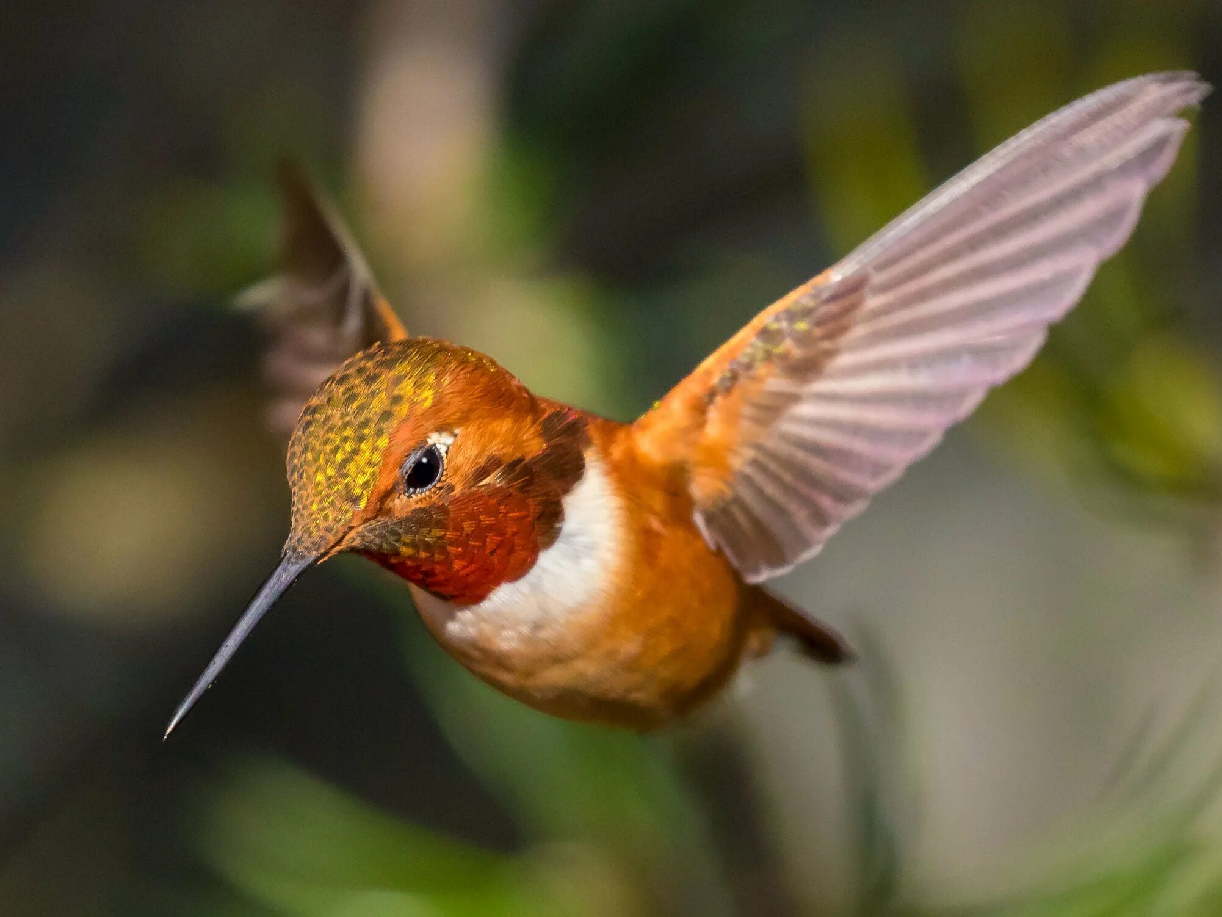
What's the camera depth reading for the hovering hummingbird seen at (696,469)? About 13.4 centimetres
